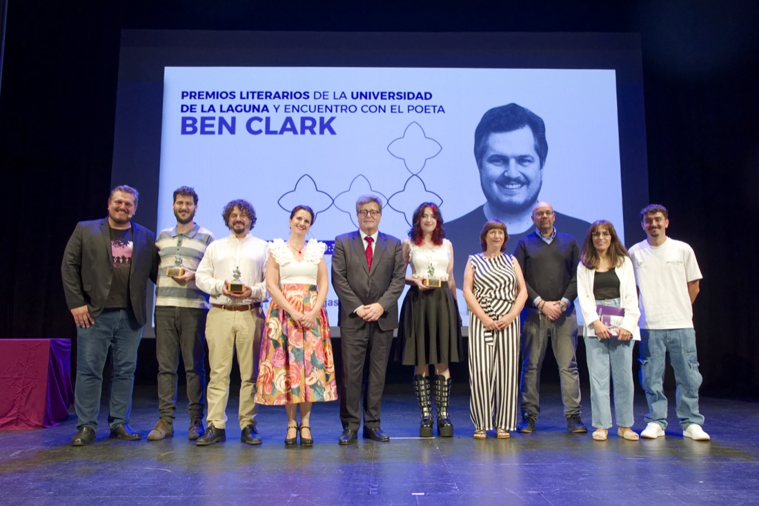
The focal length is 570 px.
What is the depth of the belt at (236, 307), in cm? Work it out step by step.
Opposite edges: (211, 307), (260, 305)
Actual span ≈ 26.9 cm
Span in pixels = √((260 − 211)² + (307 − 305)²) = 49 px
Depth = focal length × actual span / span in pixels = 570 × 26.9 / 49 = 312.9 cm
